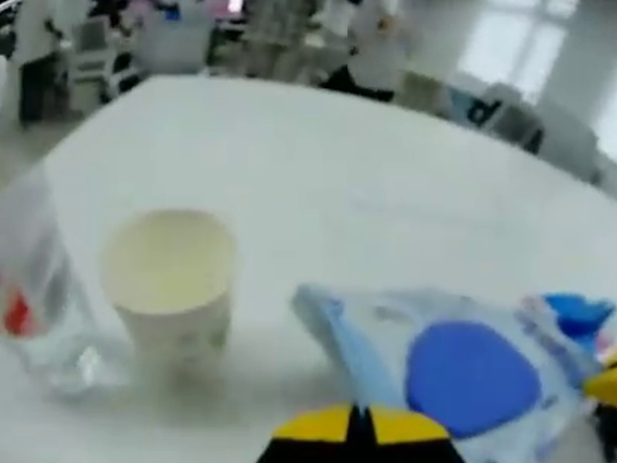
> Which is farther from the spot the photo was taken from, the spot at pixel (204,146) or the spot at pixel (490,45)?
the spot at pixel (490,45)
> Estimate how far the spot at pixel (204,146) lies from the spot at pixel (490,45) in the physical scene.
427.2cm
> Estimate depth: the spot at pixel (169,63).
176.1cm
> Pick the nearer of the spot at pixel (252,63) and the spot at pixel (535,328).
the spot at pixel (535,328)
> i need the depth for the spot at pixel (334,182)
39.4cm
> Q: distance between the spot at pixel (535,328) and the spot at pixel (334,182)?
28.2cm
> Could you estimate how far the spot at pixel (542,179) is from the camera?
76.7cm
